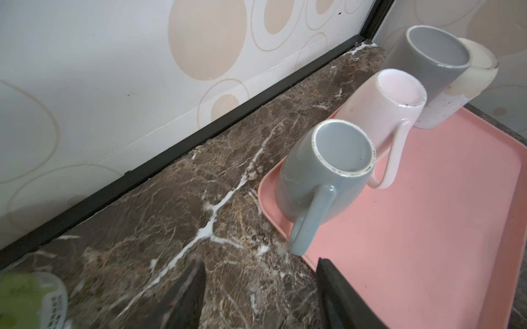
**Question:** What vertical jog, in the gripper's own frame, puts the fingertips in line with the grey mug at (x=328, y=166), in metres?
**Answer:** The gripper's vertical error to the grey mug at (x=328, y=166), expressed in its own frame, is 0.024 m up.

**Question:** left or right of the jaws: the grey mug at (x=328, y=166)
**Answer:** Confirmed: right.

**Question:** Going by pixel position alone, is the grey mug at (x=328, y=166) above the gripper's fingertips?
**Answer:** Yes.

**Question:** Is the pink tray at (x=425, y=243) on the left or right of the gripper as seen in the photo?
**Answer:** It's right for the pink tray at (x=425, y=243).

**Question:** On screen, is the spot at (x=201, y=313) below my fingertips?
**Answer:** Yes.

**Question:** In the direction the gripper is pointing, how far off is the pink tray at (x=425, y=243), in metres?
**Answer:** Roughly 0.094 m.

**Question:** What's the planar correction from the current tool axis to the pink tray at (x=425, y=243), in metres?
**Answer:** You'd move 0.199 m to the right and 0.092 m down.

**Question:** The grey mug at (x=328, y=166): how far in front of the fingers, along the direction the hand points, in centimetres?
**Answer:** Looks like 6.1 cm.

